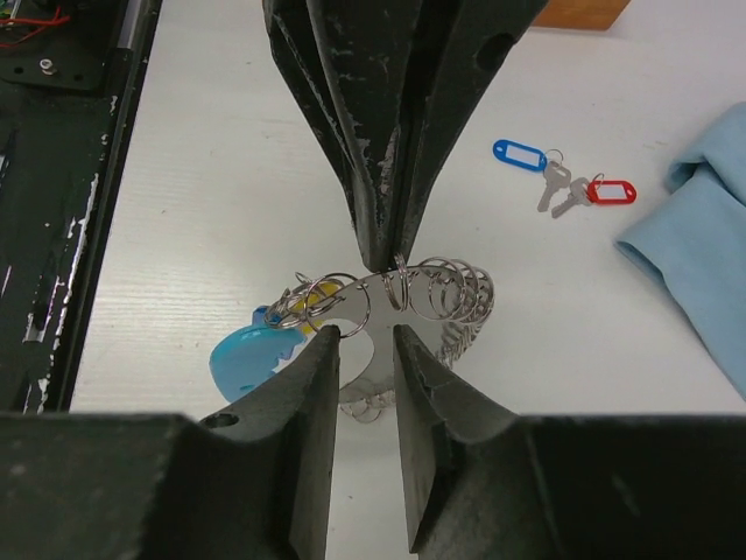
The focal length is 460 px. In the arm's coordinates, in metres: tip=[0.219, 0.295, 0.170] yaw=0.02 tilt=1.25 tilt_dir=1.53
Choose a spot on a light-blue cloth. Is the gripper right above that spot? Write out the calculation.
Light-blue cloth: at (688, 245)
Where the gripper would land: (323, 391)
Gap right in the picture ≈ 0.273 m
Gap up in the picture ≈ 0.109 m
Picture right, in the arm's axes = (cos(yaw), sin(yaw)) = (cos(0.02), sin(0.02)) = (1.000, 0.020)
Picture up, in the arm's axes = (-sin(yaw), cos(yaw)) = (-0.020, 1.000)
Move = gap right · picture right + gap up · picture up = 0.273 · (1.000, 0.020) + 0.109 · (-0.020, 1.000) = (0.271, 0.114) m
New position = tip + move = (0.219, 0.295) + (0.271, 0.114) = (0.490, 0.409) m
Distance to move = √(0.271² + 0.114²) = 0.294 m
Lined up (within 0.02 m)? 0.294 ≥ 0.02, so no
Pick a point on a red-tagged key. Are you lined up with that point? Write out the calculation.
Red-tagged key: at (604, 191)
Where the gripper would land: (323, 391)
Gap right in the picture ≈ 0.234 m
Gap up in the picture ≈ 0.170 m
Picture right, in the arm's axes = (cos(yaw), sin(yaw)) = (cos(0.02), sin(0.02)) = (1.000, 0.020)
Picture up, in the arm's axes = (-sin(yaw), cos(yaw)) = (-0.020, 1.000)
Move = gap right · picture right + gap up · picture up = 0.234 · (1.000, 0.020) + 0.170 · (-0.020, 1.000) = (0.231, 0.175) m
New position = tip + move = (0.219, 0.295) + (0.231, 0.175) = (0.450, 0.470) m
Distance to move = √(0.231² + 0.175²) = 0.290 m
Lined up (within 0.02 m)? 0.290 ≥ 0.02, so no
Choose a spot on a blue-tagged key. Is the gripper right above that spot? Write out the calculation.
Blue-tagged key: at (511, 152)
Where the gripper would land: (323, 391)
Gap right in the picture ≈ 0.153 m
Gap up in the picture ≈ 0.201 m
Picture right, in the arm's axes = (cos(yaw), sin(yaw)) = (cos(0.02), sin(0.02)) = (1.000, 0.020)
Picture up, in the arm's axes = (-sin(yaw), cos(yaw)) = (-0.020, 1.000)
Move = gap right · picture right + gap up · picture up = 0.153 · (1.000, 0.020) + 0.201 · (-0.020, 1.000) = (0.149, 0.204) m
New position = tip + move = (0.219, 0.295) + (0.149, 0.204) = (0.368, 0.499) m
Distance to move = √(0.149² + 0.204²) = 0.253 m
Lined up (within 0.02 m)? 0.253 ≥ 0.02, so no
